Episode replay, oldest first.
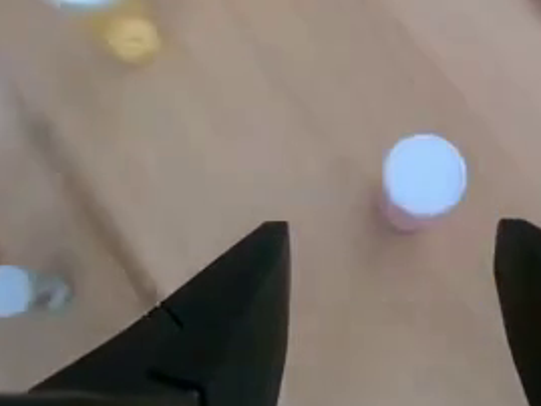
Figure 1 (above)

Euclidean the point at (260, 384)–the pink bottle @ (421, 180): 0.132 meters.
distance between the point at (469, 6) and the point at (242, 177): 0.125 meters.
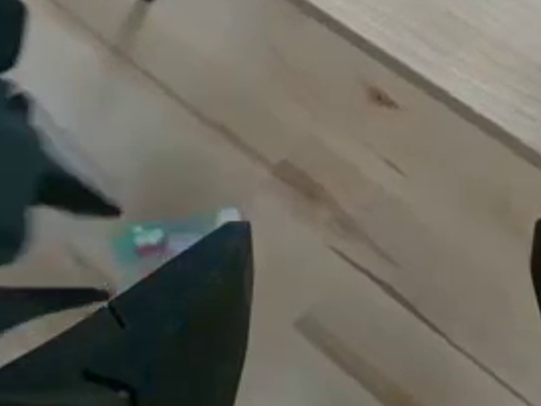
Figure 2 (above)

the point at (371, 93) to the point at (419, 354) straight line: 0.146 meters.
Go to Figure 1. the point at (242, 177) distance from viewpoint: 0.273 meters.
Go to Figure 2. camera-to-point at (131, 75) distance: 0.405 meters.
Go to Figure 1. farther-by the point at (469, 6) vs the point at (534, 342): 0.182 meters.
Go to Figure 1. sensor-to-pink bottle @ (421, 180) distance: 0.204 meters.
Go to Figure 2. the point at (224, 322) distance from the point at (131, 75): 0.341 meters.
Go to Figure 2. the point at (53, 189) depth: 0.300 meters.
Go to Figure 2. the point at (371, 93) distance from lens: 0.370 meters.
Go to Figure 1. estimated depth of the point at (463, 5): 0.278 meters.
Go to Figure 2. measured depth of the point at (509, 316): 0.324 meters.
